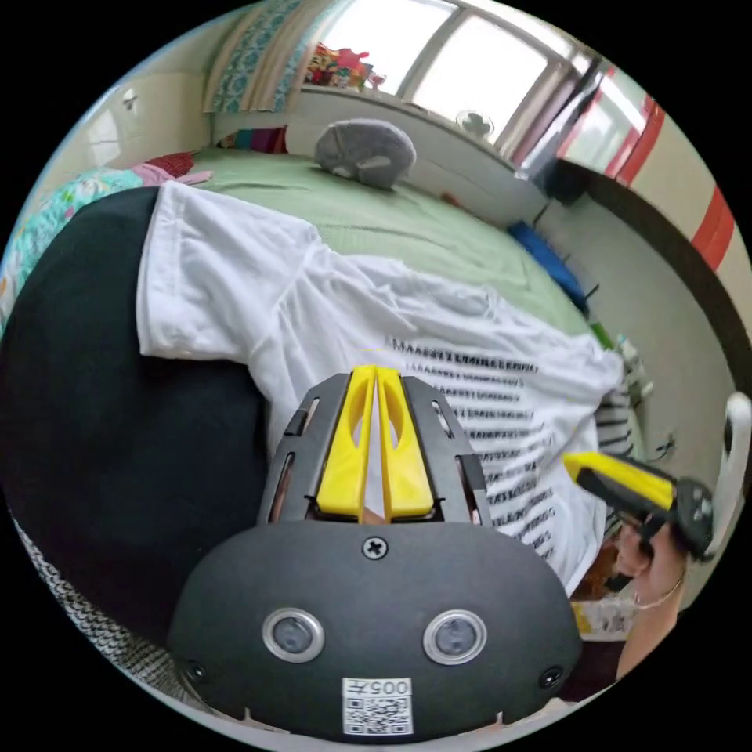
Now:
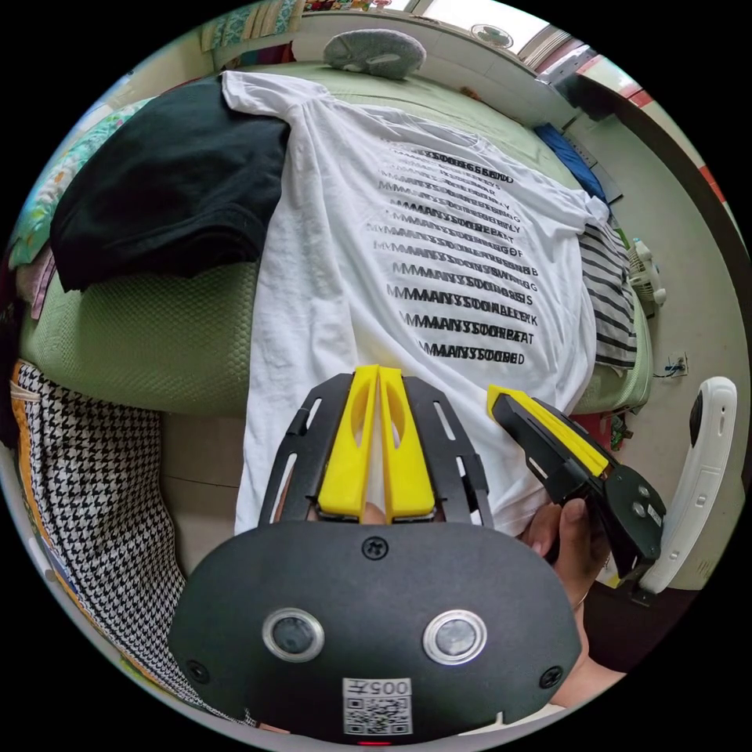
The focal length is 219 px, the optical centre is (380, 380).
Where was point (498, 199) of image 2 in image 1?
[523, 402]
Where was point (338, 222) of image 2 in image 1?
hidden
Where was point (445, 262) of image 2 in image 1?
hidden
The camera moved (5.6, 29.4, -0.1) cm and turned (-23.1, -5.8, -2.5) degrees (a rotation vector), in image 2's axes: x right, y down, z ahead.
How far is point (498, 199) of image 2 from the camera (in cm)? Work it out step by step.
Match in image 1: (523, 402)
Lens distortion: too large to triangulate
Estimated depth ≈ 32.2 cm
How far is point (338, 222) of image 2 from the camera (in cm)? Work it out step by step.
Match in image 1: hidden, so can't triangulate
Estimated depth ≈ 22.7 cm
